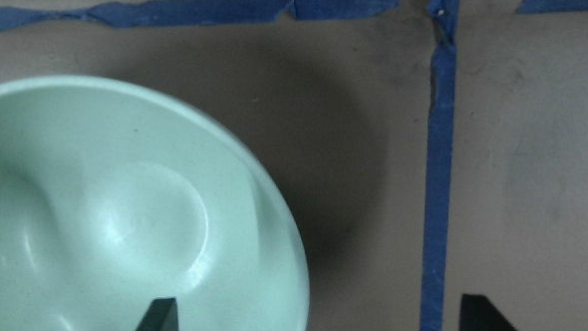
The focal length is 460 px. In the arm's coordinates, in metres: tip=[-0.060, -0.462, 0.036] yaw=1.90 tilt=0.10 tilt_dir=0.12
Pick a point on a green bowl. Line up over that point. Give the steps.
Green bowl: pixel (111, 199)
Going straight down, the gripper lands at: (312, 260)
Offset right in the image ~ -0.082 m
Offset up in the image ~ 0.030 m
Image right, in the arm's axes = (cos(yaw), sin(yaw)) = (cos(1.90), sin(1.90)) = (-0.323, 0.946)
Image up, in the arm's axes = (-sin(yaw), cos(yaw)) = (-0.946, -0.323)
Move = offset right * image right + offset up * image up = -0.082 * (-0.323, 0.946) + 0.030 * (-0.946, -0.323) = (-0.002, -0.087) m
New position = tip + move = (-0.060, -0.462) + (-0.002, -0.087) = (-0.062, -0.549) m
Length of the move = sqrt((-0.002)**2 + (-0.087)**2) = 0.087 m
Lined up before the move (within 0.02 m)? 0.087 >= 0.02, so no
